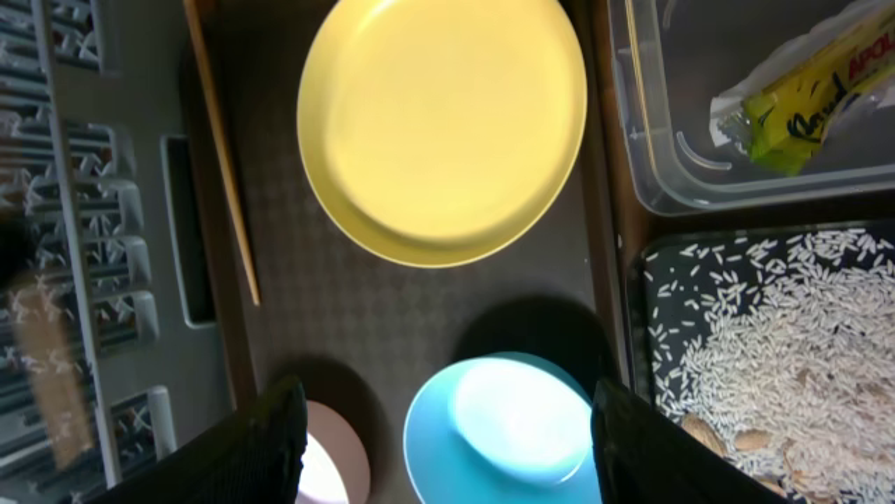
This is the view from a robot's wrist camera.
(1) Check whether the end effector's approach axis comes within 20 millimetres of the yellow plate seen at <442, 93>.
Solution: No.
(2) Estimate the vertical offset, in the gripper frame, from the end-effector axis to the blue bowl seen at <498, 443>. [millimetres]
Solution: Down 165 millimetres.
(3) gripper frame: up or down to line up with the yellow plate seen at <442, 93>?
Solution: Up.
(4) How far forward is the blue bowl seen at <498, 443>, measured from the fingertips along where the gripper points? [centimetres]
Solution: About 14.4 centimetres.
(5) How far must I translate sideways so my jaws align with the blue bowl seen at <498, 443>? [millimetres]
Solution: Right 35 millimetres.
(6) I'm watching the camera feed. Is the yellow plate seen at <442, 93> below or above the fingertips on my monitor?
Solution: Above.
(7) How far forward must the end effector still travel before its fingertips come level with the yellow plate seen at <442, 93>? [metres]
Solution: About 0.225 metres.
